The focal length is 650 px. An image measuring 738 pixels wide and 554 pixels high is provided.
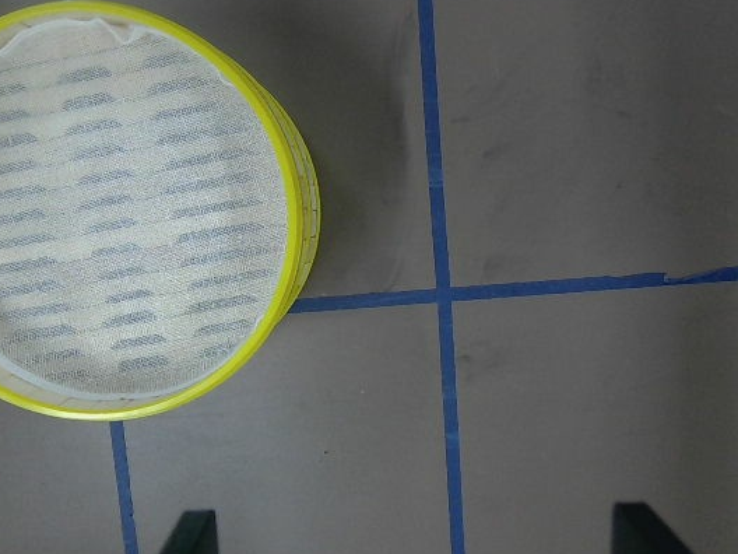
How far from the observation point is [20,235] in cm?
36.5

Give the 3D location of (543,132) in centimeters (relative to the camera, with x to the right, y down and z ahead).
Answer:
(11.9, -9.9, 44.0)

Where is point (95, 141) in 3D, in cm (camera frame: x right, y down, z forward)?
(-15.2, -7.5, 35.9)

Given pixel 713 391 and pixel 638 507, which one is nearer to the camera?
pixel 638 507

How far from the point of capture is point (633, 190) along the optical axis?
0.444 metres

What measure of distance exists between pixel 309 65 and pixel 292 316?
174mm

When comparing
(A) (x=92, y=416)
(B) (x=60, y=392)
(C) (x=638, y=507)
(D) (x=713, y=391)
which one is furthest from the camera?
(D) (x=713, y=391)

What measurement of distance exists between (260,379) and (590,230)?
0.256 metres

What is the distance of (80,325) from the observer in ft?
1.221

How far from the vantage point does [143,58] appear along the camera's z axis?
347mm

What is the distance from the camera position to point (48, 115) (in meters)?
0.355

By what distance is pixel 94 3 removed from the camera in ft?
1.049

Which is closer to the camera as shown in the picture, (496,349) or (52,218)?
(52,218)

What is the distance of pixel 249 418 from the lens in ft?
1.542

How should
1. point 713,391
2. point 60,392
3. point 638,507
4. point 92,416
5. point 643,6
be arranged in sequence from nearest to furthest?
point 638,507, point 92,416, point 60,392, point 643,6, point 713,391

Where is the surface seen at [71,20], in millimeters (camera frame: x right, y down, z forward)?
(-152, -132, 329)

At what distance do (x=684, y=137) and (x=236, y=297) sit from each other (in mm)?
316

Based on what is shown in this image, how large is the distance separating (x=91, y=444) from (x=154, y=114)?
259 mm

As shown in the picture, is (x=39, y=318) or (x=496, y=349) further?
(x=496, y=349)

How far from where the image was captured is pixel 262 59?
438mm

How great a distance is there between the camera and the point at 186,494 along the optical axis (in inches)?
18.83

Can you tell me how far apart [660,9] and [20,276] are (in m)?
0.436

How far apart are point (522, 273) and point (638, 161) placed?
109 millimetres
